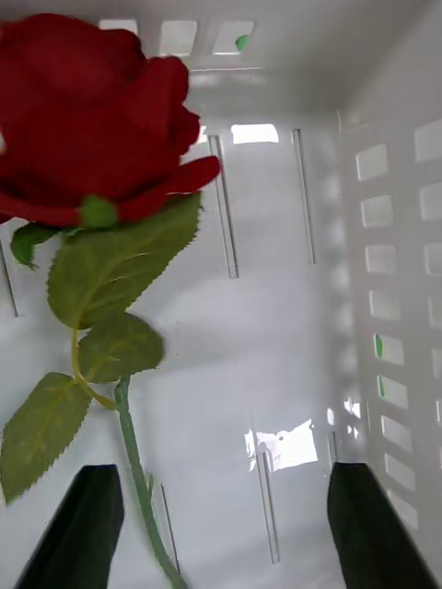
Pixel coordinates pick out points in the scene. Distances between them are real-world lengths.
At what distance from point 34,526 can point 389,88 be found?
276mm

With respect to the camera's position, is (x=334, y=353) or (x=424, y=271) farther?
(x=334, y=353)

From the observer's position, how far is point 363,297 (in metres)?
0.209

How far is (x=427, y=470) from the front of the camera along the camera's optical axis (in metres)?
0.189

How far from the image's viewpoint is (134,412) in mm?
189

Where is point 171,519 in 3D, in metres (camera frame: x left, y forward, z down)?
(0.025, 0.201, 0.125)

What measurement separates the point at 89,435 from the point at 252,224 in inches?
5.49

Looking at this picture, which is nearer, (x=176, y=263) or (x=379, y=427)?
(x=176, y=263)

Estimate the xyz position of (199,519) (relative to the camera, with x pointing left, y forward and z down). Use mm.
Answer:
(10, 205, 128)

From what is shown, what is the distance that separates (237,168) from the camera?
19.1cm

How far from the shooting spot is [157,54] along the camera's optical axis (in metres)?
0.158

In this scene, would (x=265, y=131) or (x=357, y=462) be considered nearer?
(x=265, y=131)

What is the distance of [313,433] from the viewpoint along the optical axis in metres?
0.218

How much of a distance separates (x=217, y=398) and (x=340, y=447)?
88 millimetres

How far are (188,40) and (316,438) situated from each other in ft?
0.719

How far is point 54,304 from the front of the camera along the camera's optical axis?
0.542 ft

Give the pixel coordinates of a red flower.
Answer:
(91, 120)

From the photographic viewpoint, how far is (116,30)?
13.8cm
